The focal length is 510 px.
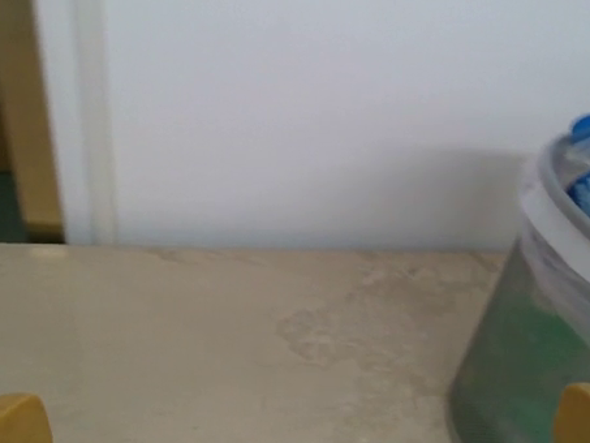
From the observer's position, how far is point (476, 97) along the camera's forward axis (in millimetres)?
629

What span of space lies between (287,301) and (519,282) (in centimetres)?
29.4

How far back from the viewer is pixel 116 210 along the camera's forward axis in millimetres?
654

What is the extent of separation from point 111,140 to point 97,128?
0.073ft

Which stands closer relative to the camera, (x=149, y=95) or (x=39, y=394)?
(x=39, y=394)

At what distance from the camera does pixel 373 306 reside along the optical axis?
0.63m

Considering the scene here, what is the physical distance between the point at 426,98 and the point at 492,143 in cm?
12.3

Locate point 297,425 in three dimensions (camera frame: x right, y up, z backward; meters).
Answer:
(0.002, -0.194, -0.482)

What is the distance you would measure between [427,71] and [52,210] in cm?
49.0

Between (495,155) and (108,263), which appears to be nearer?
(108,263)

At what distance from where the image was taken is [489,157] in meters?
0.68

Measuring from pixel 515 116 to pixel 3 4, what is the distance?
59.5cm

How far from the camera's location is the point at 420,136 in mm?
652

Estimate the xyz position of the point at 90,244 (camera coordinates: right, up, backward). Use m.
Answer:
(-0.271, -0.030, -0.671)

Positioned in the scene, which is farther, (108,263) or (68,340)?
(108,263)

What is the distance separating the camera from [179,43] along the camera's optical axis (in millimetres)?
543

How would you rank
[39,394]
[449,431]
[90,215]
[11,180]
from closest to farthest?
[39,394] < [449,431] < [90,215] < [11,180]

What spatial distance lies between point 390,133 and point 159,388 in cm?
40.2

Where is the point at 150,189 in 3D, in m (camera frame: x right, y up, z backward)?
(-0.184, 0.040, -0.644)

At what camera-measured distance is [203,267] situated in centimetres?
63.9

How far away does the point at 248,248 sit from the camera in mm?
716

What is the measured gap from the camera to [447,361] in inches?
22.69

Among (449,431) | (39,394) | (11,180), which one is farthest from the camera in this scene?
(11,180)
